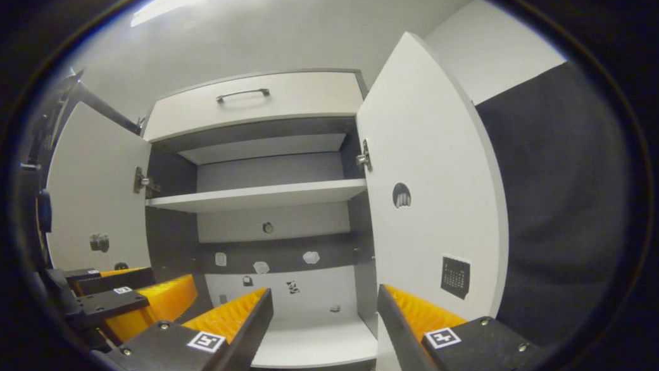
Is pixel (297,168) farther from the camera than pixel (204,209), or is it the other way around?
pixel (297,168)

How far away from the viewer does pixel (273,280) sit, in metres?
0.53 m

From where this photo was taken, how far away is pixel (382,291), in metres?
0.13 m

Report the depth value at pixel (275,125). (in metres)
0.40 m

Pixel (428,194) is further than pixel (243,345) by how much, in metres?
0.13 m

